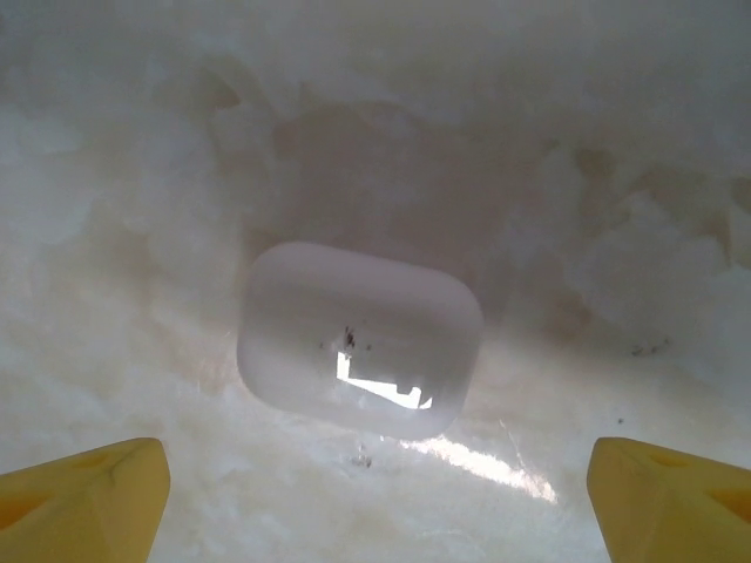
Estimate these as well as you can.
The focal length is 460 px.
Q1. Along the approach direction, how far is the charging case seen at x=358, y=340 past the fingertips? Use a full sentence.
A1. Only counting the approach direction, the charging case seen at x=358, y=340 is forward of the fingertip plane by 22 millimetres.

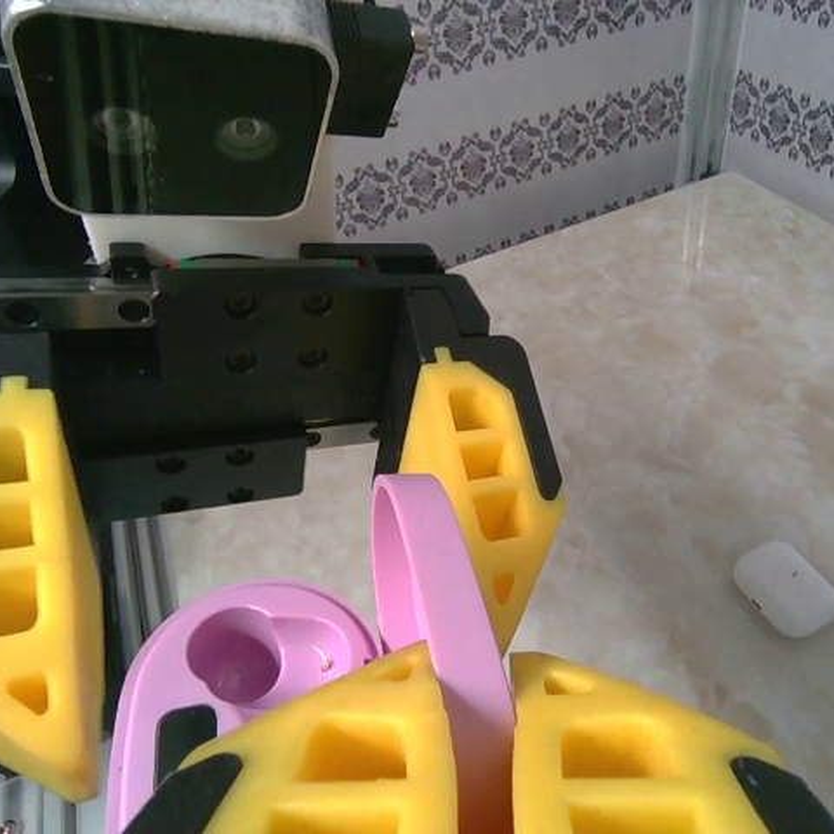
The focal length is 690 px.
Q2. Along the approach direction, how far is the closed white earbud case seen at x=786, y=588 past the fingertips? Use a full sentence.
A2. Only counting the approach direction, the closed white earbud case seen at x=786, y=588 is forward of the fingertip plane by 256 millimetres.

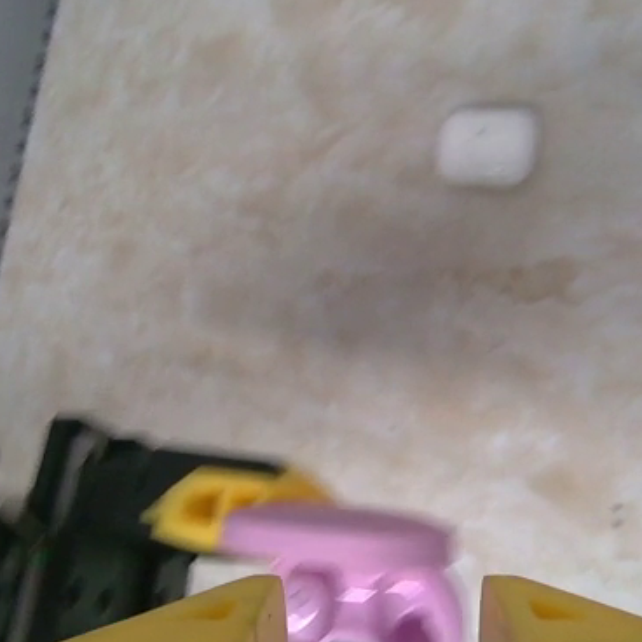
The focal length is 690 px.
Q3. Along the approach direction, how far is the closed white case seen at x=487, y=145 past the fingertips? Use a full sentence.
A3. Only counting the approach direction, the closed white case seen at x=487, y=145 is forward of the fingertip plane by 343 millimetres.

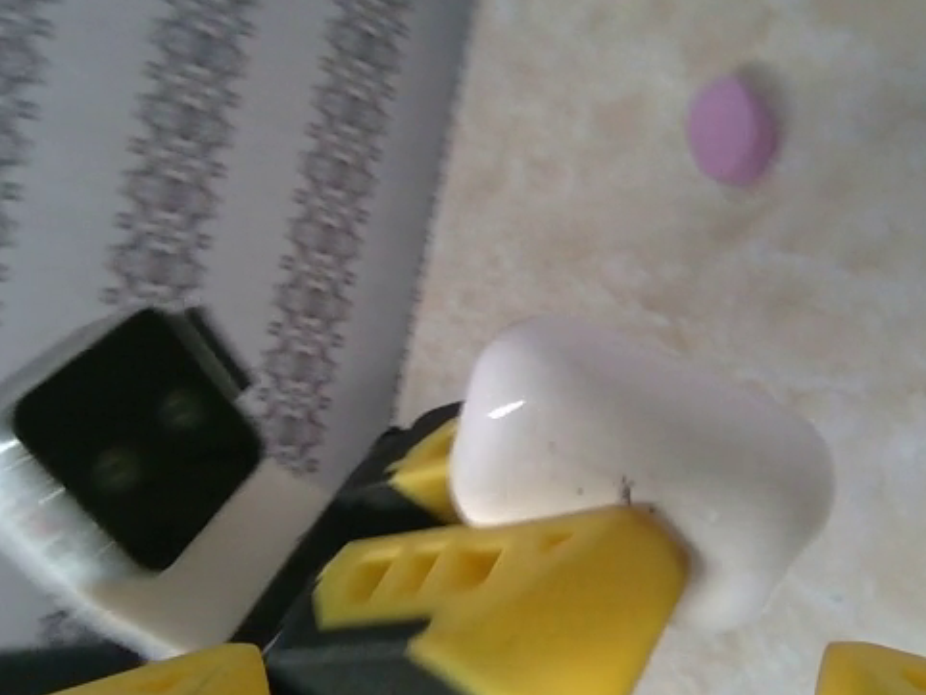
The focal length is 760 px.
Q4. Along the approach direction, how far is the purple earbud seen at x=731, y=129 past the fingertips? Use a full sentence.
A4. Only counting the approach direction, the purple earbud seen at x=731, y=129 is forward of the fingertip plane by 354 millimetres.

